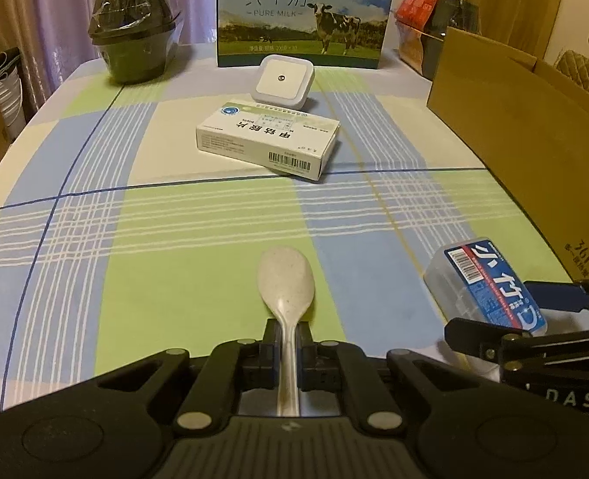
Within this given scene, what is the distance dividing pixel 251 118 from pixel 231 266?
0.500ft

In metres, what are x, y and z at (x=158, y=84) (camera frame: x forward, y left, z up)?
(0.394, 0.190, 0.219)

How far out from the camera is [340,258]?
8.66 inches

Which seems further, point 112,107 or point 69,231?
point 112,107

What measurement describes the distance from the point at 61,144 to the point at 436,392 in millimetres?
401

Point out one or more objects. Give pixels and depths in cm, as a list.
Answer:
- white square night light (281, 81): 33.2 cm
- white medicine carton (268, 140): 26.6 cm
- pale speckled spoon (286, 283): 17.4 cm

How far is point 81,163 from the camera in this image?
27.0 centimetres

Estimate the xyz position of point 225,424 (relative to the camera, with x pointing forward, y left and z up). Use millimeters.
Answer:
(59, 14, -38)

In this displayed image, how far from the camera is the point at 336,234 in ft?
0.773

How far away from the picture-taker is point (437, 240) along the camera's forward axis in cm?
24.0

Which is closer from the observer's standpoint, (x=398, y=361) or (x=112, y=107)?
(x=398, y=361)

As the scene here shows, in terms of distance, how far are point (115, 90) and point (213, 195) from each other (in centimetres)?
29.4

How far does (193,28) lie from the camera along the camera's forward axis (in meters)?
1.134

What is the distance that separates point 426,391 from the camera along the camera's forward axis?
6.7 cm

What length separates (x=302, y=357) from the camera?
10.6 cm

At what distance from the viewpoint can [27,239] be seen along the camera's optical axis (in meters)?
0.204

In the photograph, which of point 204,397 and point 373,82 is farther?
point 373,82

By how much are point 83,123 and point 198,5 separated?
44.16 inches
